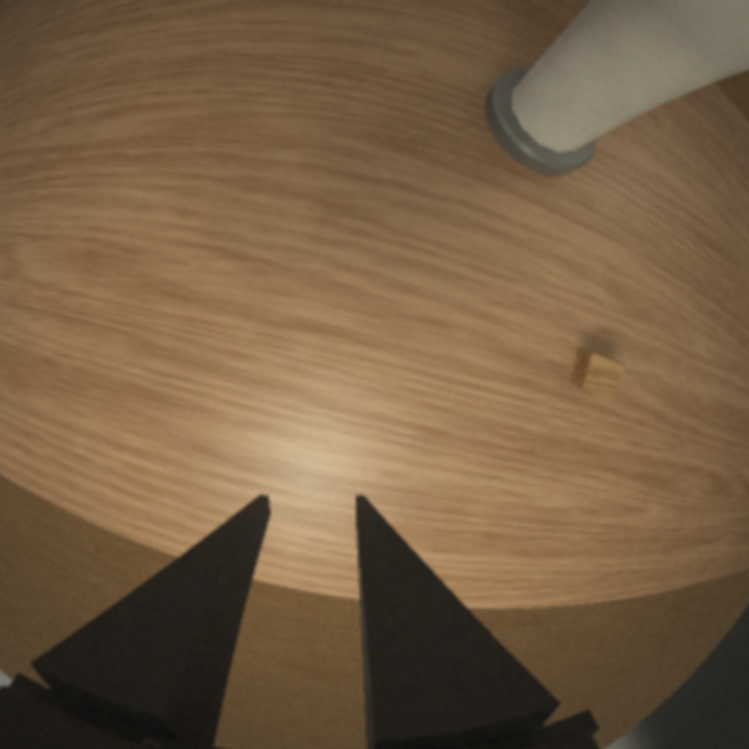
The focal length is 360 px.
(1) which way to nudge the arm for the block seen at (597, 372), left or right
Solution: right
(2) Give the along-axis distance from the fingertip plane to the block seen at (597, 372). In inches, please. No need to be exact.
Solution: 3 in
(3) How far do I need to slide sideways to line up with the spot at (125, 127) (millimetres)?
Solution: left 161 mm
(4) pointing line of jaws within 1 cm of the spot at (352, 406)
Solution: nope
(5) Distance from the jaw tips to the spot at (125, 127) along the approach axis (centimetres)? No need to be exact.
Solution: 11 cm
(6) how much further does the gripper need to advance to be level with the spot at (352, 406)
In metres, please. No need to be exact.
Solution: 0.11 m
